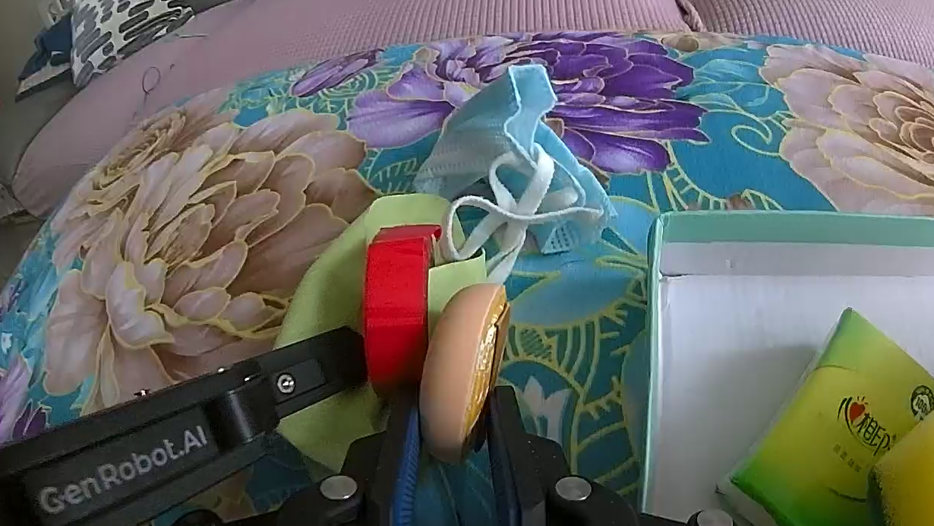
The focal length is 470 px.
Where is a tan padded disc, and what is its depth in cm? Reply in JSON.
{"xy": [466, 370], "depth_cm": 10.3}
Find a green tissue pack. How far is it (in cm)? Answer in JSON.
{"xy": [834, 423], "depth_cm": 8.1}
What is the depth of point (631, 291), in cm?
15.3
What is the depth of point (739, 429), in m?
0.111
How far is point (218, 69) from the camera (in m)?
0.470
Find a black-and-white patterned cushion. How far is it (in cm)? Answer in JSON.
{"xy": [134, 3], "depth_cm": 81.0}
